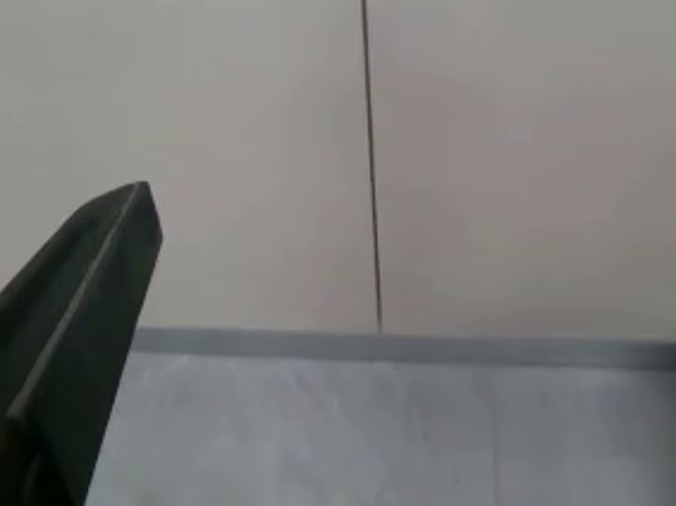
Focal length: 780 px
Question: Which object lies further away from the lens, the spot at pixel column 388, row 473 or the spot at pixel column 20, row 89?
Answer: spot at pixel column 388, row 473

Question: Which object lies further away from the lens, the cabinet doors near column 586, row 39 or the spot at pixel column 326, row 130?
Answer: spot at pixel column 326, row 130

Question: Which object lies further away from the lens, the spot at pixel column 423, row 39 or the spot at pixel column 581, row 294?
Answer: spot at pixel column 581, row 294

